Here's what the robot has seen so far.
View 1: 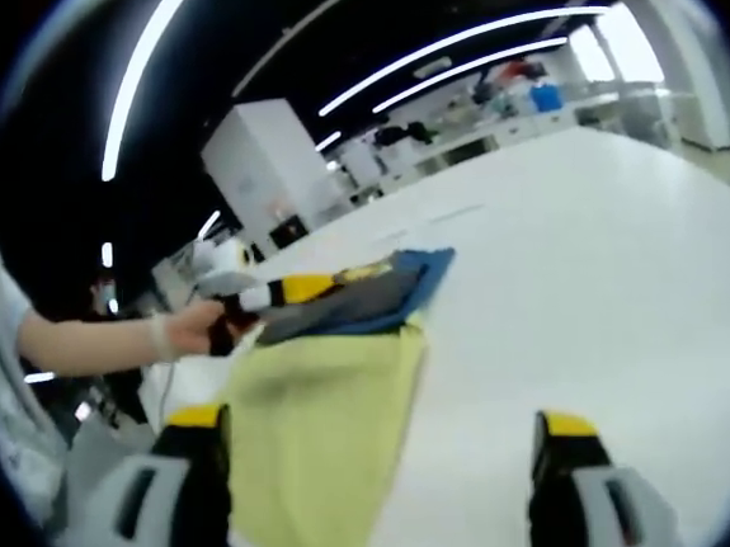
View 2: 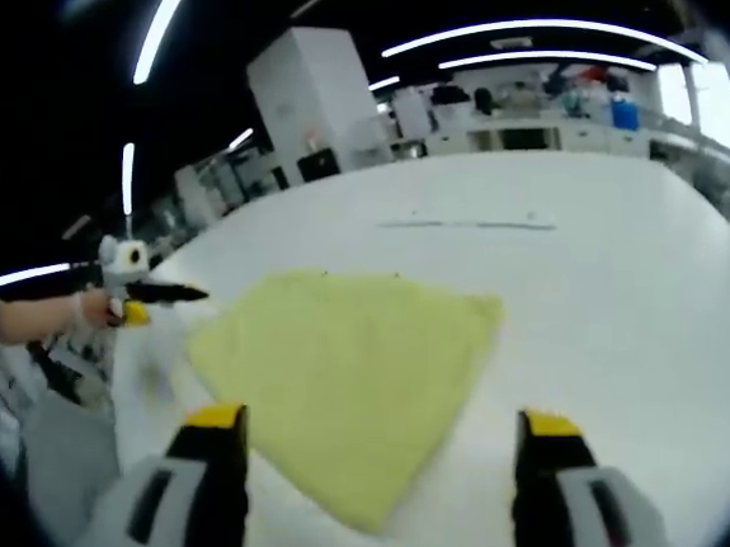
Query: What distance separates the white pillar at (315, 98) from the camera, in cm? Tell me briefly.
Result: Maybe 236.6cm.
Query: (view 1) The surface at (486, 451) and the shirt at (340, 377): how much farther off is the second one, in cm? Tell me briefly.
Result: Around 13.5cm, I think.
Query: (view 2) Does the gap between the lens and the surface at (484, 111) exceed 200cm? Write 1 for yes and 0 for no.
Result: 1
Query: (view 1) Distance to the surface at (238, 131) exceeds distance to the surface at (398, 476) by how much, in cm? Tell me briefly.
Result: The surface at (238, 131) is 250.0cm farther back.
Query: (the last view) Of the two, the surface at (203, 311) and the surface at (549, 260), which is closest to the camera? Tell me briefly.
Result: Should be the surface at (549, 260).
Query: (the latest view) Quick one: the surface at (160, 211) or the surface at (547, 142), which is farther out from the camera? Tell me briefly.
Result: Probably the surface at (160, 211).
